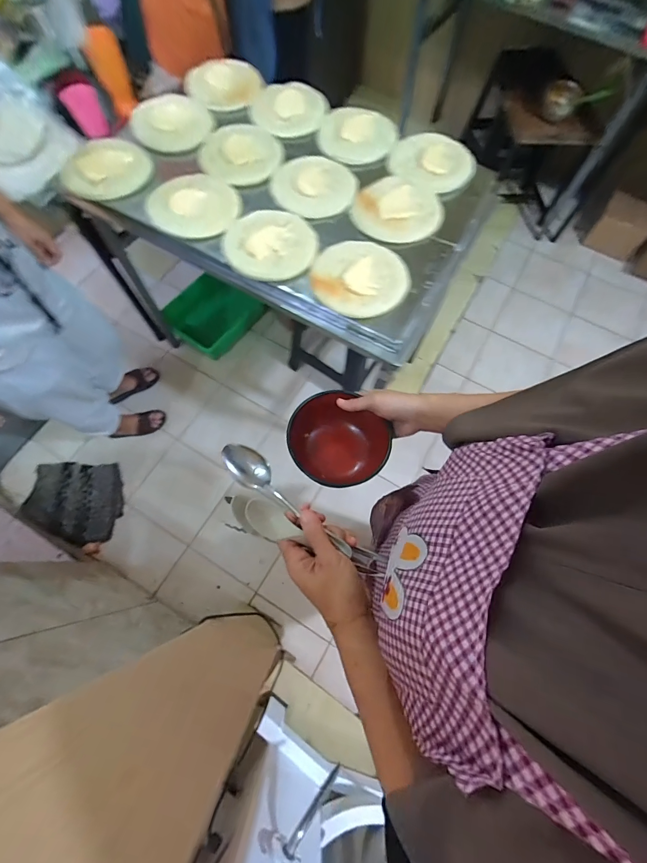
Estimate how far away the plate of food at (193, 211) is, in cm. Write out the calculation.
Edge pixels: (144, 207), (241, 207)
True span ~ 22.8 cm
Span in the image = 241 - 144 = 97 px
Focal length ~ 350 px
Distance from the camera = focal length * true span / span in the image = 350 * 22.8 / 97 = 82.3 cm
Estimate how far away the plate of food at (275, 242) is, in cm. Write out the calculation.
Edge pixels: (220, 246), (318, 246)
True span ~ 21.6 cm
Span in the image = 318 - 220 = 98 px
Distance from the camera = focal length * true span / span in the image = 350 * 21.6 / 98 = 77.1 cm
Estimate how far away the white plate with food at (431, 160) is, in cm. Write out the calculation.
Edge pixels: (395, 144), (471, 179)
True span ~ 20.8 cm
Span in the image = sqrt((471 - 395)**2 + (179 - 144)**2) = 84 px
Distance from the camera = focal length * true span / span in the image = 350 * 20.8 / 84 = 86.7 cm
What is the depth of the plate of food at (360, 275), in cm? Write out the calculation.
Edge pixels: (309, 280), (410, 280)
True span ~ 21.5 cm
Span in the image = 410 - 309 = 101 px
Distance from the camera = focal length * true span / span in the image = 350 * 21.5 / 101 = 74.5 cm
